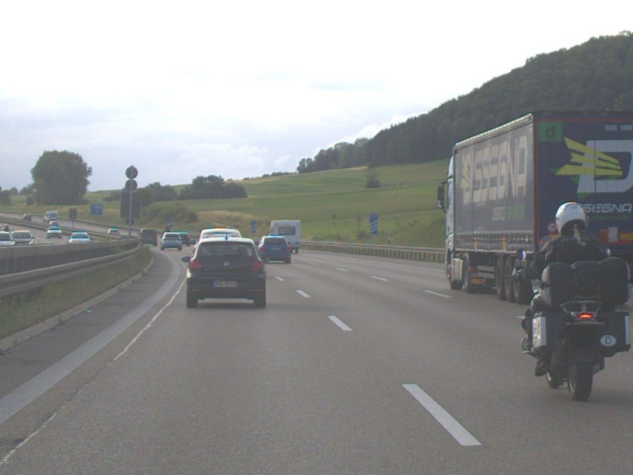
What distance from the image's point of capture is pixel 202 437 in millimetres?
15203

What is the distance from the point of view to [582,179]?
1600 inches

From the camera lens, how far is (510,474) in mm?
12909

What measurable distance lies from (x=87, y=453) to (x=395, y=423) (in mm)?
3160

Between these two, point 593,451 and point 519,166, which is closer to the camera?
point 593,451

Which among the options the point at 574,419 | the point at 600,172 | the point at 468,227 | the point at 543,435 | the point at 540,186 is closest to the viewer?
the point at 543,435

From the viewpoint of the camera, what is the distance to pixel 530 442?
49.0ft

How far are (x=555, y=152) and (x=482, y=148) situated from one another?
13.1 meters

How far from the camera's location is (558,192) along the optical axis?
40256mm

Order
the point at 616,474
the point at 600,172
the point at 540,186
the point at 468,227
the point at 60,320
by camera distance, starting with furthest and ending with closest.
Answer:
the point at 468,227 → the point at 540,186 → the point at 600,172 → the point at 60,320 → the point at 616,474

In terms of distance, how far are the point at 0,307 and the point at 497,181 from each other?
2441 cm

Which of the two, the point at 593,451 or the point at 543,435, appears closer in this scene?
the point at 593,451

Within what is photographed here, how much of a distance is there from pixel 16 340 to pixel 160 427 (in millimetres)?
10509

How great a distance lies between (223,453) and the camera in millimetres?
14143

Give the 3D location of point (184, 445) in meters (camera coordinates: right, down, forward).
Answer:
(-0.94, 1.48, 14.49)

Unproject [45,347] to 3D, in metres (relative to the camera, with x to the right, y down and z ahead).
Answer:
(-3.49, 1.41, 26.09)

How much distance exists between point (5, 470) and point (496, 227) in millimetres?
37858

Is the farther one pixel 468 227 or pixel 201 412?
pixel 468 227

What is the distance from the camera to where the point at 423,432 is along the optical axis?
15.6 m

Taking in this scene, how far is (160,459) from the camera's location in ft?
44.8

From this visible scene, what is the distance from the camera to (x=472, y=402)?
60.2ft

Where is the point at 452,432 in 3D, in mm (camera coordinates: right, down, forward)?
(1042, 1479, 15523)

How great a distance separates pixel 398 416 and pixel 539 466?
3.62 m
